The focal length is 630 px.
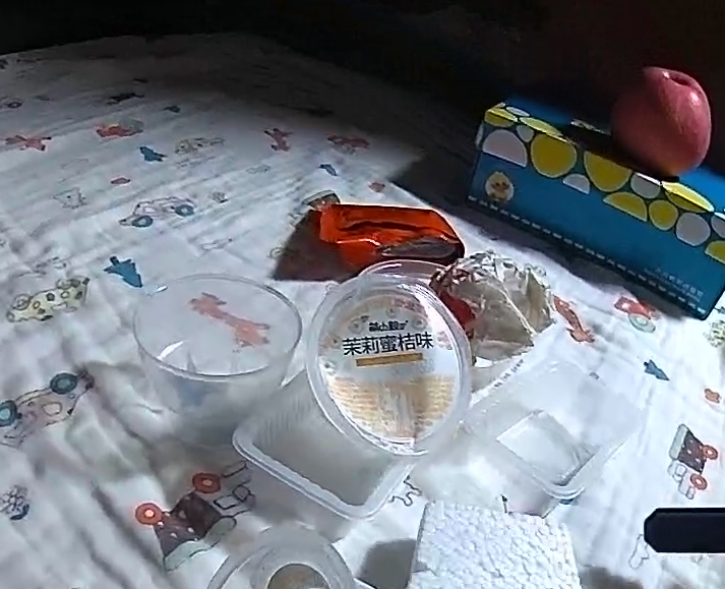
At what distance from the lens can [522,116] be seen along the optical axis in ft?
1.546

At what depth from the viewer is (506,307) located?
0.946 feet

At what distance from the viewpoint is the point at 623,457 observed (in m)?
0.292

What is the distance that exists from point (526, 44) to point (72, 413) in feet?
2.175

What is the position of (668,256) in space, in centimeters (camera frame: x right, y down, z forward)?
(23.4, -4.0, 44.5)

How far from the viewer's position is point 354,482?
8.41 inches

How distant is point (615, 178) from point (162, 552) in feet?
1.292

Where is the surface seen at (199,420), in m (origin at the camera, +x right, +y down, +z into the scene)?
(-0.068, 0.051, 0.253)

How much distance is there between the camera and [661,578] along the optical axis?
231 millimetres

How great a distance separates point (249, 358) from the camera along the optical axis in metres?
0.294

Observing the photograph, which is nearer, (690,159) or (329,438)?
(329,438)

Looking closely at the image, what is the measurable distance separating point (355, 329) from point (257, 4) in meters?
0.789

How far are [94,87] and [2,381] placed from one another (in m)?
0.443

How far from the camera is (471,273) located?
0.967ft

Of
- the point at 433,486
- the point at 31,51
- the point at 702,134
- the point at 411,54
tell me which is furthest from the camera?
the point at 411,54

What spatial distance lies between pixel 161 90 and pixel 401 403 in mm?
507

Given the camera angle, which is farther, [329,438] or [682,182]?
[682,182]

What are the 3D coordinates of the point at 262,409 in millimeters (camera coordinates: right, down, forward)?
(-38, 43, 234)

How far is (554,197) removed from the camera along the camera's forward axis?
1.542 feet

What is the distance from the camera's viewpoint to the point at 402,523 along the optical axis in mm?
232

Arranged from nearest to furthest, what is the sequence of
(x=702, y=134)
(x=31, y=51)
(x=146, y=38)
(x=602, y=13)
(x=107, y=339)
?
(x=107, y=339)
(x=702, y=134)
(x=602, y=13)
(x=31, y=51)
(x=146, y=38)

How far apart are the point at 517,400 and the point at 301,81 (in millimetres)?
527
